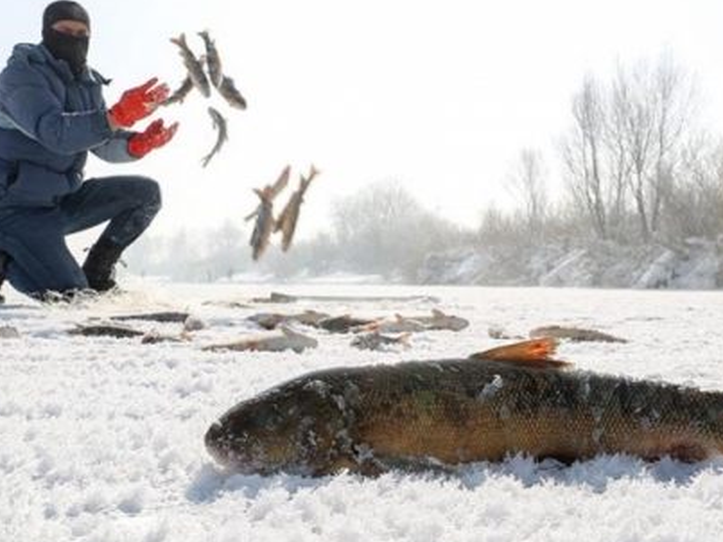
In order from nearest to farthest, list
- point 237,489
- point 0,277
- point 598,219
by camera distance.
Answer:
point 237,489
point 0,277
point 598,219

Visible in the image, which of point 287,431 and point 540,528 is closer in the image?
point 540,528

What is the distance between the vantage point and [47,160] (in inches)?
253

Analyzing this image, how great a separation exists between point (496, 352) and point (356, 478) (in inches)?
21.0

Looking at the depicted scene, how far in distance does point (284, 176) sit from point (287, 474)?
19.9ft

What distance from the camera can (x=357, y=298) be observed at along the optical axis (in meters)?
11.0

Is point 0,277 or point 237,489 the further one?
point 0,277

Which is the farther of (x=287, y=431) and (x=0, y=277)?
(x=0, y=277)

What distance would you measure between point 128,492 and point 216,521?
230 mm

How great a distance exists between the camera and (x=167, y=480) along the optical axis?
1.84 m

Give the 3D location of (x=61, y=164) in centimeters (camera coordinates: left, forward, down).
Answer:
(215, 654, -77)

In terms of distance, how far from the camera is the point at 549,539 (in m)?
1.38

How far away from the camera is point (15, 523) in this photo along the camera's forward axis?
1483mm

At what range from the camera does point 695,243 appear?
2622 cm

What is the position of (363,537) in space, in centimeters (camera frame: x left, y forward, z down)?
(0, 138, 41)

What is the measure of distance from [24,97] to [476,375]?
4.73 meters

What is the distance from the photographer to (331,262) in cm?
7765

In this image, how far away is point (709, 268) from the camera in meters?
24.4

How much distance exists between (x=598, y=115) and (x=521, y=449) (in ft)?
124

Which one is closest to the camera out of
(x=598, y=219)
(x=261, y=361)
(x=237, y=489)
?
(x=237, y=489)

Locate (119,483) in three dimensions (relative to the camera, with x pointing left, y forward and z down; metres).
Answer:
(0.48, 1.79, 0.42)

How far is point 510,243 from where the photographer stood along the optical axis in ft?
132

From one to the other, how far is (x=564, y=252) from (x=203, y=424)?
3407cm
